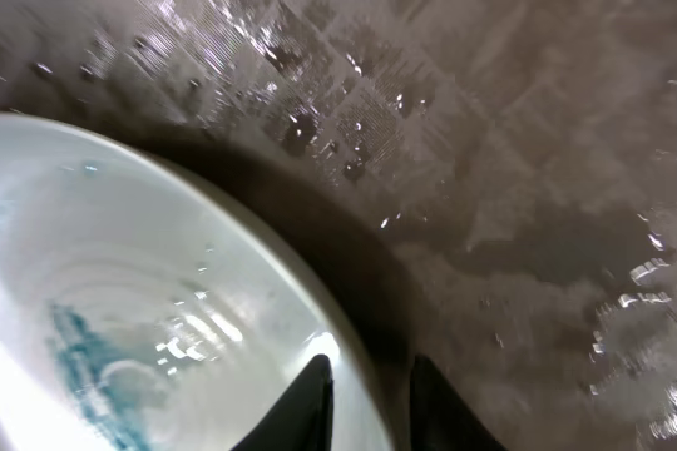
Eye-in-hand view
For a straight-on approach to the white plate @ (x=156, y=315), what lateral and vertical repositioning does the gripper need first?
0.061 meters left; 0.000 meters up

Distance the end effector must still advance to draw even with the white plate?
0.021 meters

